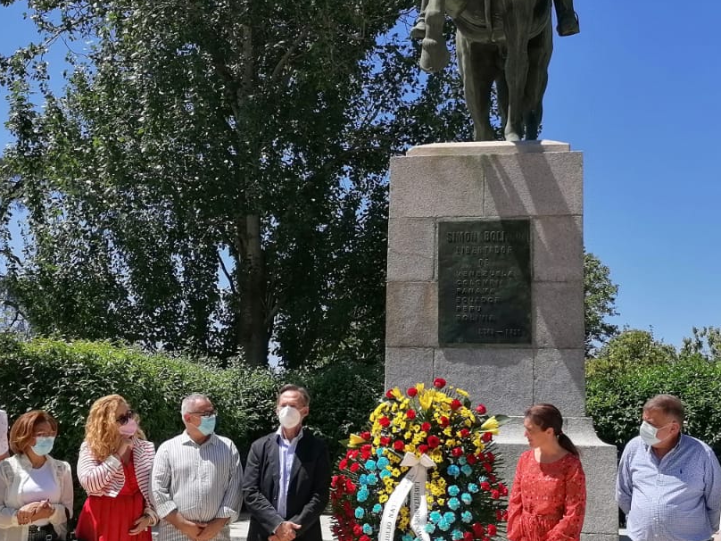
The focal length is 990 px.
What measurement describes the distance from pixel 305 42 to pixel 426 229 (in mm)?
10627

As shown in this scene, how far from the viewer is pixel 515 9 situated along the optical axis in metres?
8.30

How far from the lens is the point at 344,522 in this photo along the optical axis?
626cm

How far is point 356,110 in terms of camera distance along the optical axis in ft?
60.5

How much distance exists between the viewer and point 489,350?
777 centimetres

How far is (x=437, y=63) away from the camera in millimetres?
8173

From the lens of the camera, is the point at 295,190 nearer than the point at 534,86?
No

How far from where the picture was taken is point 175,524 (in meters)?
5.87

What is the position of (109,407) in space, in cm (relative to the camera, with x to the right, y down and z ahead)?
(-154, 84, 605)

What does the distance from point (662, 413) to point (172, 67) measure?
13432mm

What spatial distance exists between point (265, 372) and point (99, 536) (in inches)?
308

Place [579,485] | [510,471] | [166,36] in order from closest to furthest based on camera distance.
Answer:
1. [579,485]
2. [510,471]
3. [166,36]

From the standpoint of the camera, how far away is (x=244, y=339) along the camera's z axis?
1855cm

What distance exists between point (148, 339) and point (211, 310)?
131 centimetres

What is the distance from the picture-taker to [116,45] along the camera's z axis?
18.3 metres

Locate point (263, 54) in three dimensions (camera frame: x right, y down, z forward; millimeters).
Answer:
(-1802, -4028, 18313)

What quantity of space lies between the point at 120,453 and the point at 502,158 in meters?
3.83

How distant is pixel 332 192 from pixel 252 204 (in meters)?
1.95

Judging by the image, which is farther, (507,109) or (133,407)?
(133,407)

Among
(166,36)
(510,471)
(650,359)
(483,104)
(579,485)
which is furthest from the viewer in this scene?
(650,359)

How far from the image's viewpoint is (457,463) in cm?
606

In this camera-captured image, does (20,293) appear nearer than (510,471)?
No

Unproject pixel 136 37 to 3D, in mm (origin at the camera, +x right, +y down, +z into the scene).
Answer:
(-3880, -4036, 17091)
